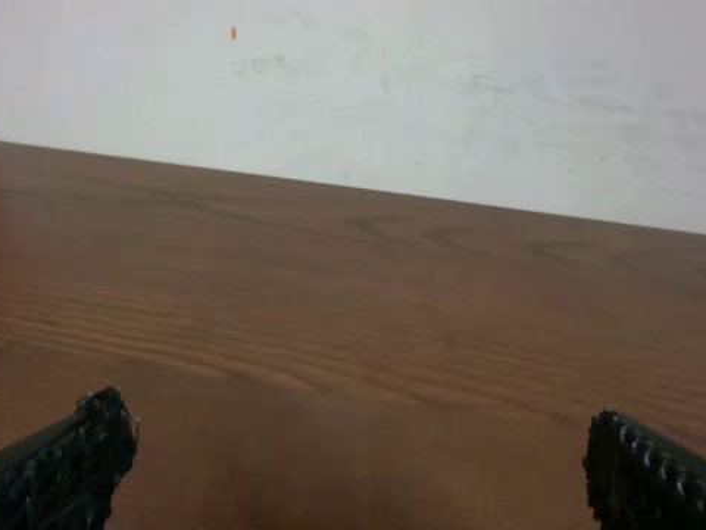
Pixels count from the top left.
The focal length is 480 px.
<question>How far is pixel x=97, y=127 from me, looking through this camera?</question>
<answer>~23.8 in</answer>
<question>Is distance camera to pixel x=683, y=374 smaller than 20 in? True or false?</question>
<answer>true</answer>
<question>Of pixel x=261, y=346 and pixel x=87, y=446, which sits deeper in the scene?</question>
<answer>pixel x=261, y=346</answer>
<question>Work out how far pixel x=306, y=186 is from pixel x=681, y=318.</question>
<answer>~16.8 in</answer>
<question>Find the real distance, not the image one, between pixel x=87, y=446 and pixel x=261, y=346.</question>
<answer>~10.4 in</answer>
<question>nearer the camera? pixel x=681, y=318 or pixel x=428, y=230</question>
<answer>pixel x=681, y=318</answer>
